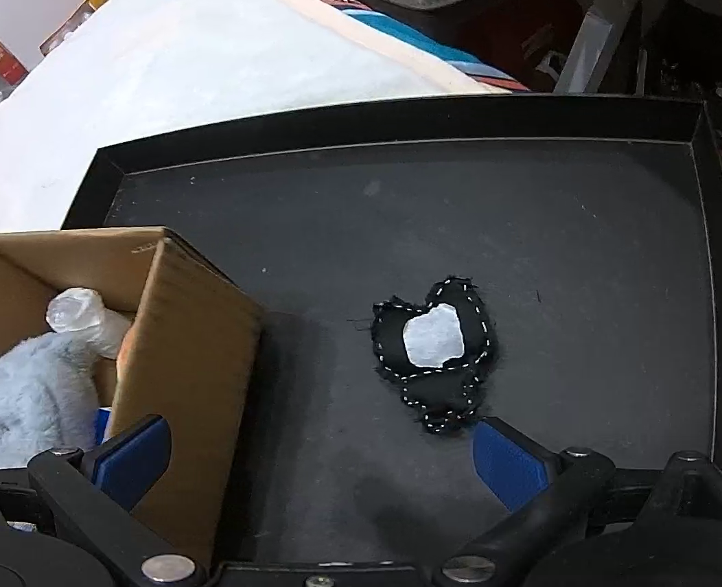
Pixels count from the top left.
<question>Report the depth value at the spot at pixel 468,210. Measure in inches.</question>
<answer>Looks like 10.5 inches.</answer>
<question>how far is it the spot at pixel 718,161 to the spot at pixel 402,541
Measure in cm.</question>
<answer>~23.5 centimeters</answer>
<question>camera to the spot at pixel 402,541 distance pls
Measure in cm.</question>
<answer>Approximately 21.2 centimeters.</answer>
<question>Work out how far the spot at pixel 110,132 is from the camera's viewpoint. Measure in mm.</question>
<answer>Roughly 422 millimeters.</answer>
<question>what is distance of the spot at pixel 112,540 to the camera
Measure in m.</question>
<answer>Somewhere near 0.058 meters.</answer>
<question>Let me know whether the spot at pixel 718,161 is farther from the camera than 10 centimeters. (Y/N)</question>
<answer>Y</answer>
